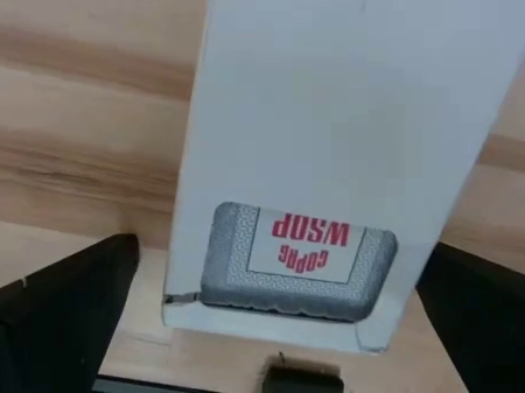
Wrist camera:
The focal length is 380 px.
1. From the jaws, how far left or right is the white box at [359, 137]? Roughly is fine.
My estimate is 11 millimeters to the right.
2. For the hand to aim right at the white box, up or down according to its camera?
The gripper should go up.
